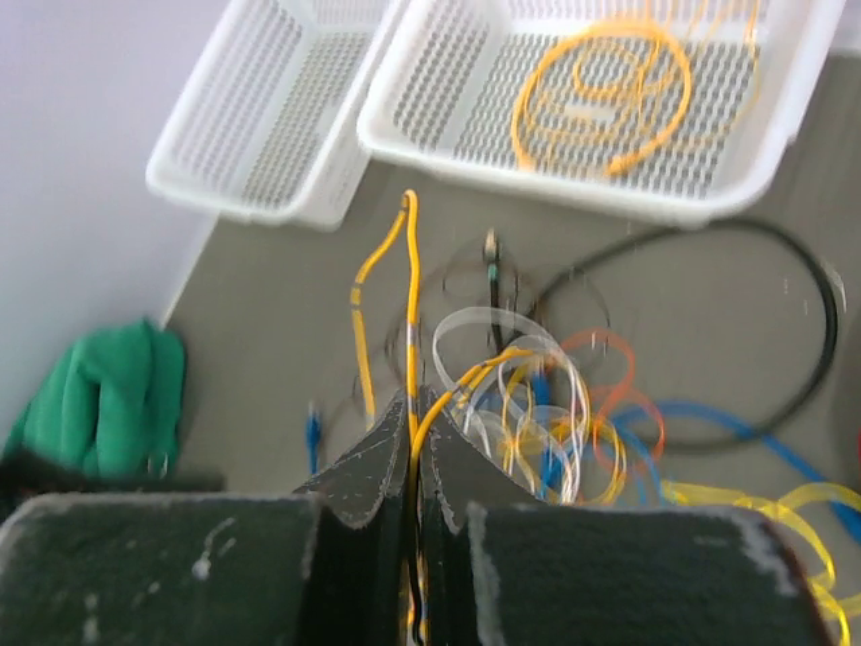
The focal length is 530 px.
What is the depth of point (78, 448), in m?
0.55
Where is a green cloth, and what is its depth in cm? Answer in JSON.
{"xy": [102, 416], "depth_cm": 53.1}
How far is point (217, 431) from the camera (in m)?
0.59
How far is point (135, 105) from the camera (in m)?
0.65
